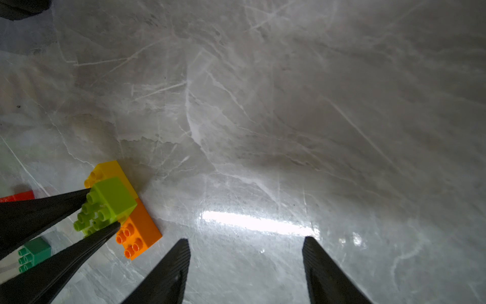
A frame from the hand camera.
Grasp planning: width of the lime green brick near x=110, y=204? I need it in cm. 3.4 cm
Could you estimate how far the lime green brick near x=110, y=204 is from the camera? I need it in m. 0.138 m
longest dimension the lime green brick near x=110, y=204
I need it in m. 0.048 m
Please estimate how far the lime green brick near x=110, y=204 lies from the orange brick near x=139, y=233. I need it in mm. 48 mm
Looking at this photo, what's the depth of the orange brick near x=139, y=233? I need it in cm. 16.9 cm
